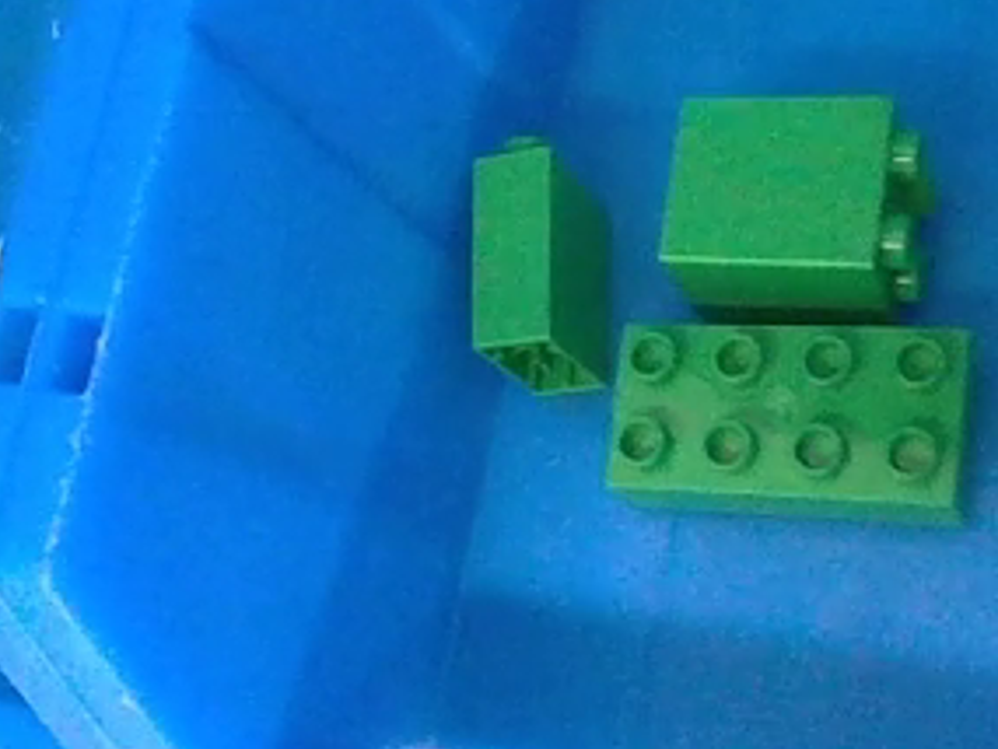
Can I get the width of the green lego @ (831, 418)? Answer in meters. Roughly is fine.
about 0.03 meters
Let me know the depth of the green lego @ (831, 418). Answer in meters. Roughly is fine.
about 0.24 meters
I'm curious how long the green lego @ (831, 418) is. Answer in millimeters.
about 63 millimeters
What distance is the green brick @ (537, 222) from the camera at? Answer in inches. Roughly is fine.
about 10 inches
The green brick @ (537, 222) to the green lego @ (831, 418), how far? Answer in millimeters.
about 65 millimeters
